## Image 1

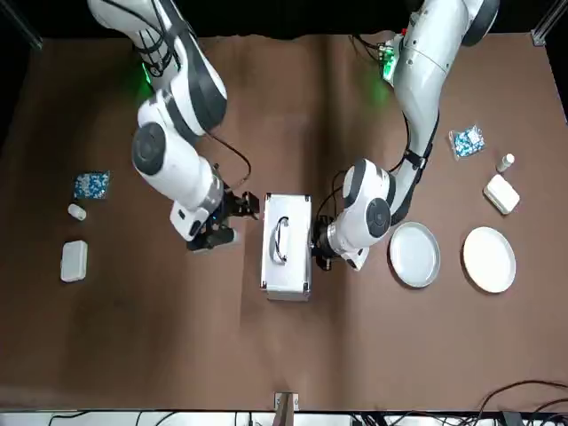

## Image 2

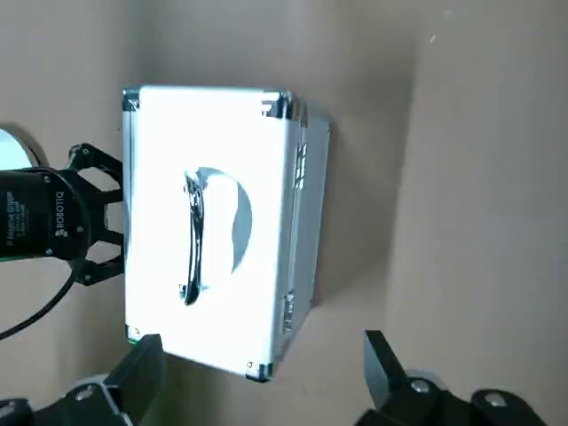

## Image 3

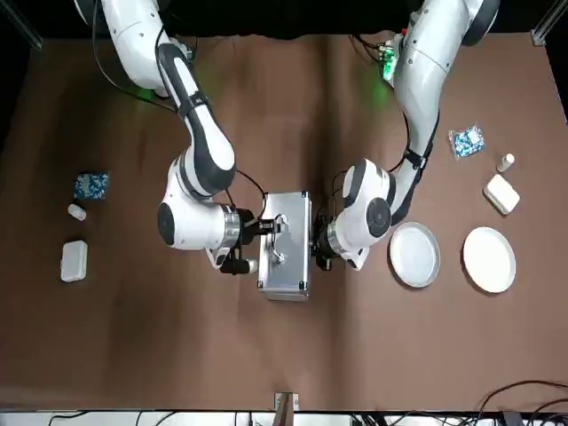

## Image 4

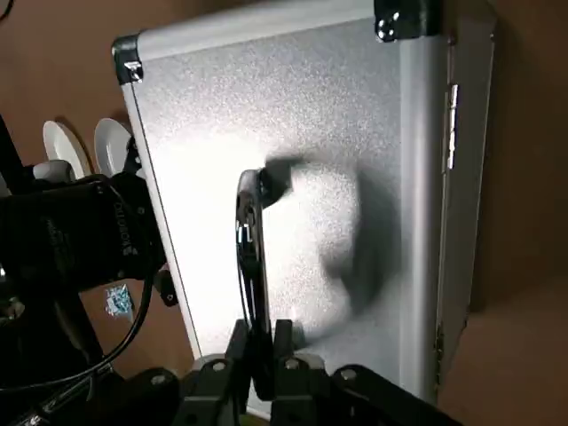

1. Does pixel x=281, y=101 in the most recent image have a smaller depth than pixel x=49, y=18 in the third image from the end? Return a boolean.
True
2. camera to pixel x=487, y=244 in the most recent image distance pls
274 mm.
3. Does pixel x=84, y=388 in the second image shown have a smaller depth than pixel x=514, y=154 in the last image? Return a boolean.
True
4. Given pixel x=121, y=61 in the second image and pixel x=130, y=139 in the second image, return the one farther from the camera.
Pixel x=121, y=61 in the second image.
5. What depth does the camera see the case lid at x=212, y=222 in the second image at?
286 mm.
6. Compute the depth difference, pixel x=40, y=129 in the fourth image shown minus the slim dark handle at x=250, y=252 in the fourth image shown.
694 mm.
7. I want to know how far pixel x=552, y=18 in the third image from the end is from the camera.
319 mm.
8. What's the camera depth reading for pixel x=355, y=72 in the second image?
380 mm.
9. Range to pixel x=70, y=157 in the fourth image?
744 mm.
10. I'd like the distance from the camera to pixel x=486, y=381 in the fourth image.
318 mm.
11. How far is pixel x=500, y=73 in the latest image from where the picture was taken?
230 mm.
